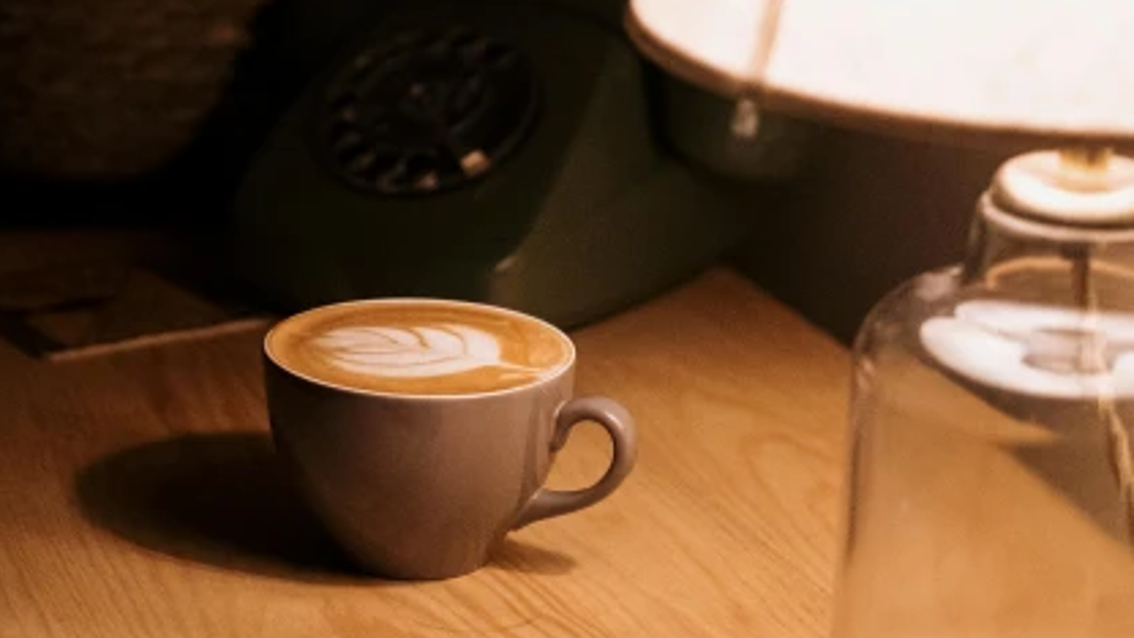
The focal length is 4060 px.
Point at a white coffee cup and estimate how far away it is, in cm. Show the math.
Pixel: (429, 426)
Endpoints: (268, 399), (633, 462)
Span in pixels = sqrt((633 - 268)^2 + (462 - 399)^2) = 370 px
Actual span ≈ 12.8 cm
Distance from the camera = focal length * actual span / span in pixels = 4060 * 12.8 / 370 = 140.5 cm
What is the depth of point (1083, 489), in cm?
128.8
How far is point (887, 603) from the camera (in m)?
1.308
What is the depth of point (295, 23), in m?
1.812
